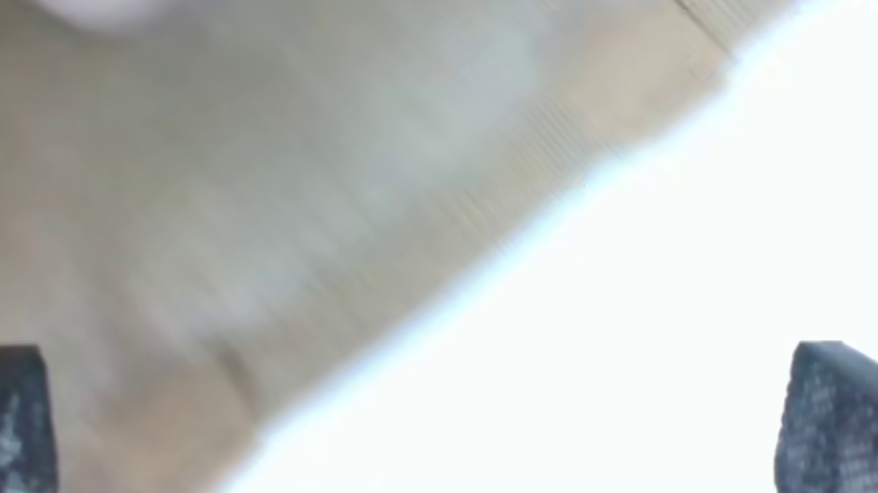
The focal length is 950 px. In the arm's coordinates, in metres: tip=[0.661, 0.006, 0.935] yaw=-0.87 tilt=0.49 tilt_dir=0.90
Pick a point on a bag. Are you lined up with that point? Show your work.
Bag: pixel (349, 147)
Going straight down, the gripper lands at: (456, 314)
Gap right in the picture ≈ -0.034 m
Gap up in the picture ≈ 0.055 m
Picture right, in the arm's axes = (cos(yaw), sin(yaw)) = (cos(-0.87), sin(-0.87)) = (0.645, -0.764)
Picture up, in the arm's axes = (-sin(yaw), cos(yaw)) = (0.764, 0.645)
Move = gap right · picture right + gap up · picture up = -0.034 · (0.645, -0.764) + 0.055 · (0.764, 0.645) = (0.020, 0.061) m
New position = tip + move = (0.661, 0.006) + (0.020, 0.061) = (0.681, 0.067) m
Length of the move = √(0.020² + 0.061²) = 0.064 m
Lined up (within 0.02 m)? 0.064 ≥ 0.02, so no
